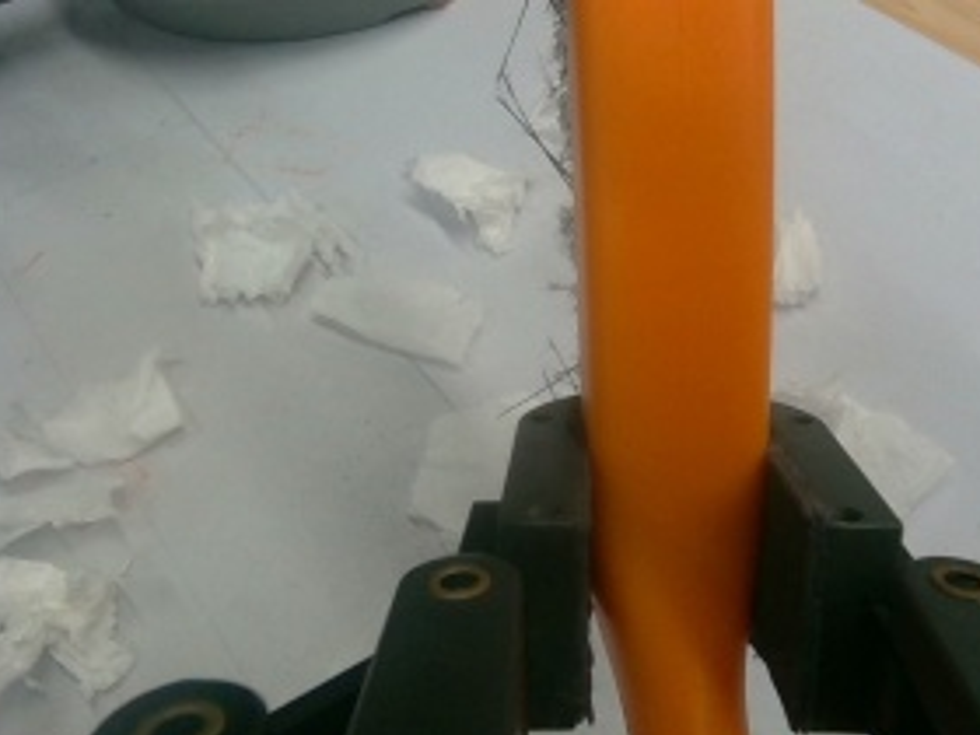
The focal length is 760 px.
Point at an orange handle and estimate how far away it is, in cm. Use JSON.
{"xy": [673, 57], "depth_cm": 7.8}
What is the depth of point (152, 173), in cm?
30.1
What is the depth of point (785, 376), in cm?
25.4
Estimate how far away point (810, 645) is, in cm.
7.7
